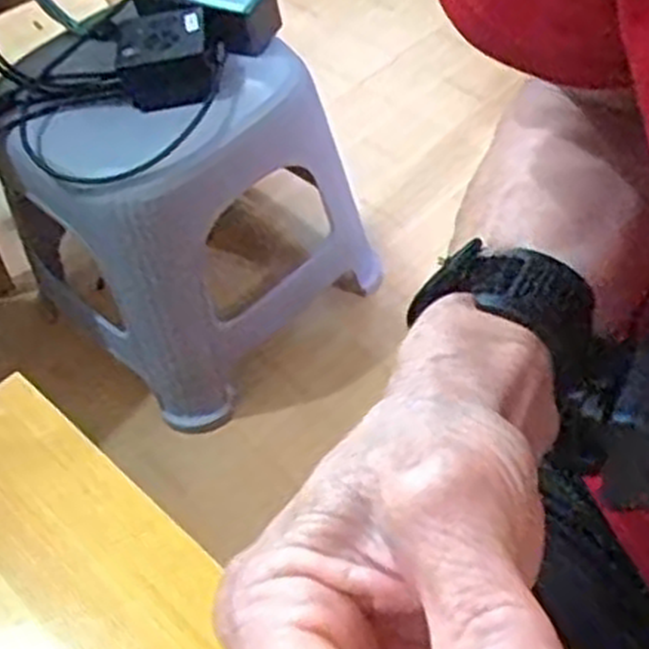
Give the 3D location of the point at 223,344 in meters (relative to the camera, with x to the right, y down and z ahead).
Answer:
(-0.106, 0.021, 0.950)

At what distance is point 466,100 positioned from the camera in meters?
1.308

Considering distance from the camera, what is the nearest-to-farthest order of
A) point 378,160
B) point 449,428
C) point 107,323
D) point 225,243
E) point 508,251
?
point 449,428
point 508,251
point 107,323
point 225,243
point 378,160

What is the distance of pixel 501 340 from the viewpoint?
0.260 metres

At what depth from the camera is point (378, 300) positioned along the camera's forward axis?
1.052m

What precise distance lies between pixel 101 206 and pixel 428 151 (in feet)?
1.887

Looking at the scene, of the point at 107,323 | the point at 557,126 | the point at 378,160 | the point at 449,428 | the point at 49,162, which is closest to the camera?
the point at 449,428

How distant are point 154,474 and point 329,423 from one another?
0.630ft

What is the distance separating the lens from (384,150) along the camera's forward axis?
1.225m

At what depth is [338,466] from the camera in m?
0.205

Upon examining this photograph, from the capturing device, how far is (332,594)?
0.188 meters

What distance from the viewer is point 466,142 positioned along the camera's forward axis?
49.64 inches

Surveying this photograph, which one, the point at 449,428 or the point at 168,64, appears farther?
the point at 168,64

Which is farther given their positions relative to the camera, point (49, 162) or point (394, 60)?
point (394, 60)

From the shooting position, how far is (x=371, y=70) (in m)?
1.335

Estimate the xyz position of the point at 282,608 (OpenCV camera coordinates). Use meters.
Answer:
(-0.009, 0.059, 0.185)

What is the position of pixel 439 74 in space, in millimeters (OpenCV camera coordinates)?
(172, -373, 1350)

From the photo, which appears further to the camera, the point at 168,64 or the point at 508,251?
the point at 168,64

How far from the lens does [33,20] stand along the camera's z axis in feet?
4.857

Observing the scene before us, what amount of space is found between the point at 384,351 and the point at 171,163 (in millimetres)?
363

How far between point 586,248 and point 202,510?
67.2cm

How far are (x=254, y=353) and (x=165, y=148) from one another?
0.890ft

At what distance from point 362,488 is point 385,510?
1.3 centimetres
